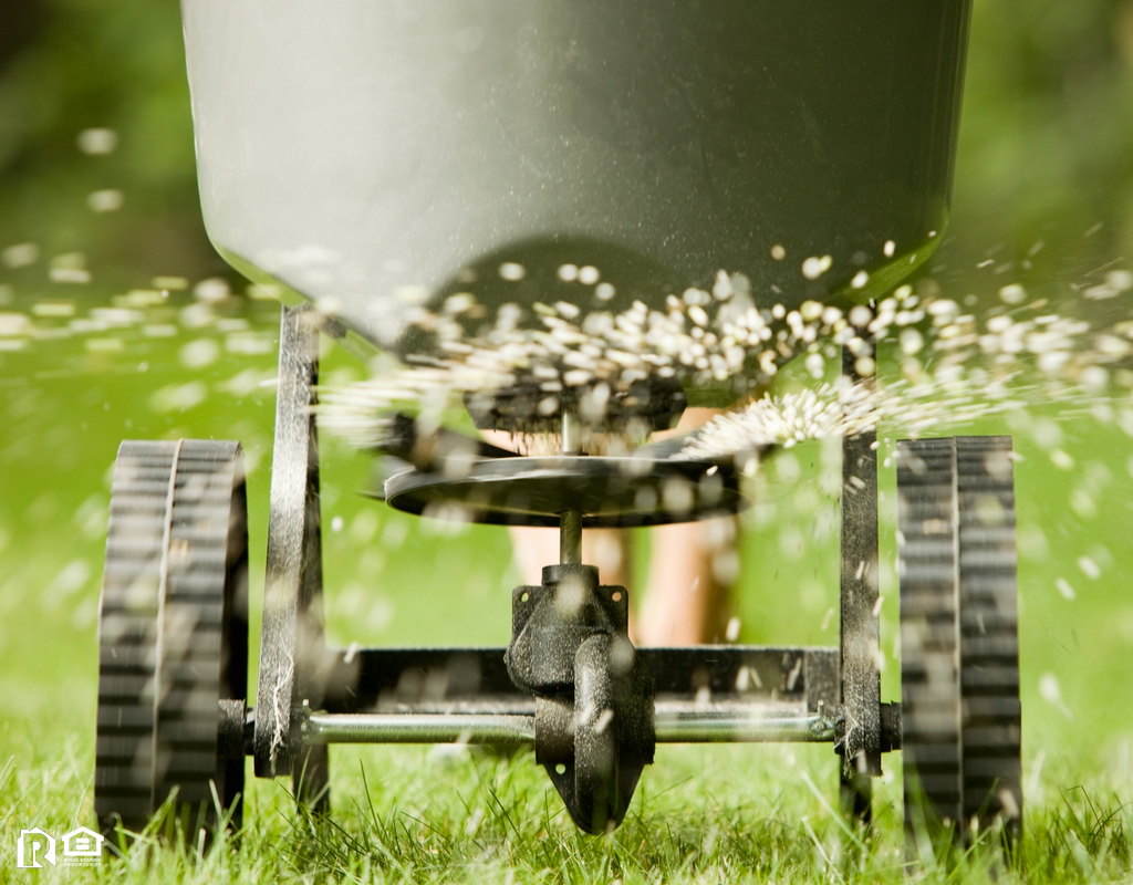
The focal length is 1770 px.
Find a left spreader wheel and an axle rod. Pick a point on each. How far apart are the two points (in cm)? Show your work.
Left spreader wheel: pixel (173, 637), depth ≈ 92.5 cm
Axle rod: pixel (525, 728), depth ≈ 94.5 cm
Offset across the image ≈ 19.1 cm
Depth offset = 94.5 − 92.5 = 2.0 cm
Distance = √(offset across the image² + depth offset²) = √(19.1² + 2.0²) = 19.2 cm
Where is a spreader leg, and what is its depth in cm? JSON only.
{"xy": [292, 572], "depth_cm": 95.8}
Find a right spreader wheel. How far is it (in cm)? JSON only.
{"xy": [958, 637], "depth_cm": 91.1}
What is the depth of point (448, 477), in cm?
96.1
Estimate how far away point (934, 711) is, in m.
0.91
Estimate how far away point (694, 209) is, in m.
0.91
